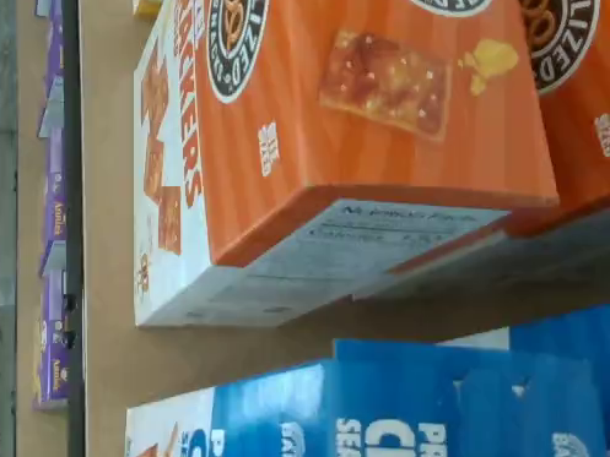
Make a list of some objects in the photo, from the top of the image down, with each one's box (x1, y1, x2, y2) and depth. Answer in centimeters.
1. purple box: [41, 130, 68, 273]; 82.8 cm
2. purple box: [33, 271, 70, 410]; 77.7 cm
3. blue cracker box: [449, 305, 610, 445]; 23.2 cm

